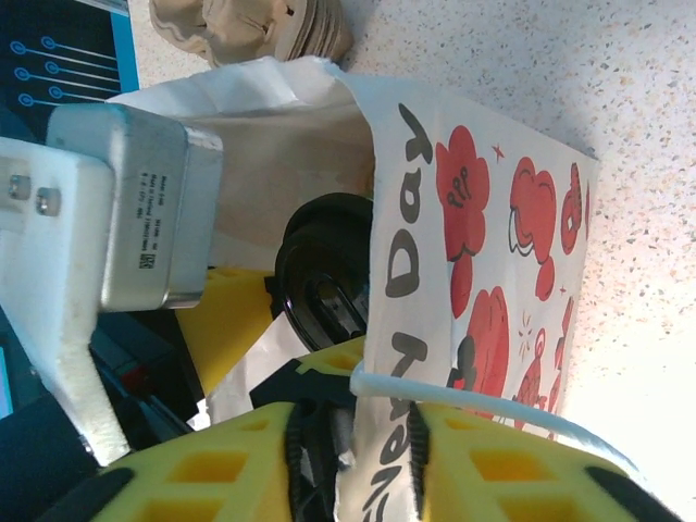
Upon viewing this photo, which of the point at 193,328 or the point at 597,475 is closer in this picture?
the point at 597,475

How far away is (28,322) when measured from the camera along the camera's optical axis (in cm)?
8.9

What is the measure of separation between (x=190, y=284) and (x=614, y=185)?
0.914 feet

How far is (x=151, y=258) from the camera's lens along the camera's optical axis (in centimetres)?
9.1

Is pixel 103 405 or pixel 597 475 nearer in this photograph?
pixel 597 475

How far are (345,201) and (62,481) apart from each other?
0.400ft

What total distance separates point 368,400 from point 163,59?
25.91 inches

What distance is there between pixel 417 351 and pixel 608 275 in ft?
0.769

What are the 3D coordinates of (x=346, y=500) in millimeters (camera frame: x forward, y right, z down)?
(99, -1, 55)

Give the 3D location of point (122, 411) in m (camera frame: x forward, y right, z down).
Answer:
(0.100, -0.054, 0.035)

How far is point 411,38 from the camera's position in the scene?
1.164 ft

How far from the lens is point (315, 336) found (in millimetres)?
188

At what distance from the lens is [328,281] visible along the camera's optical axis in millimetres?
173

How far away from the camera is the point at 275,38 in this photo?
0.380 meters

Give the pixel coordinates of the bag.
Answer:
(479, 218)

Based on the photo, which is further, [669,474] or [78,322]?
[669,474]

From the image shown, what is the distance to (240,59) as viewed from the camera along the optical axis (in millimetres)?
381

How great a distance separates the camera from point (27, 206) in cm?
8.6
